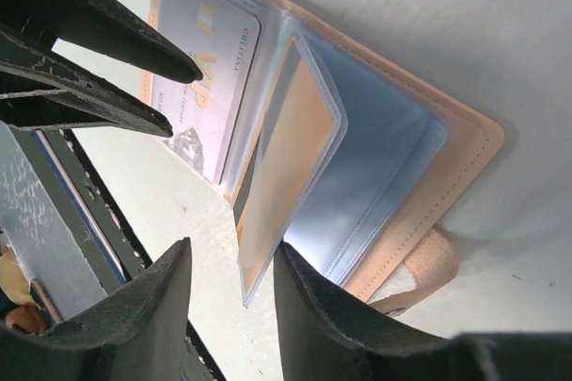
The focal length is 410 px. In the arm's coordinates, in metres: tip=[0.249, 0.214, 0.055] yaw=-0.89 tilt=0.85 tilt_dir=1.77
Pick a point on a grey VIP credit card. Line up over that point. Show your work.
Grey VIP credit card: at (208, 26)
Spot straight below the gripper: (248, 237)
Error right in the image ≈ -0.051 m
Error up in the image ≈ 0.067 m
Image right, in the arm's axes = (cos(yaw), sin(yaw)) = (cos(-0.89), sin(-0.89)) = (0.629, -0.777)
Image up, in the arm's axes = (-sin(yaw), cos(yaw)) = (0.777, 0.629)
Move = error right * image right + error up * image up = -0.051 * (0.629, -0.777) + 0.067 * (0.777, 0.629) = (0.020, 0.082) m
Target = tip + move = (0.249, 0.214) + (0.020, 0.082) = (0.269, 0.296) m
Length of the move = sqrt(0.020^2 + 0.082^2) = 0.084 m
Lined up before moving (within 0.02 m)? 0.084 >= 0.02, so no
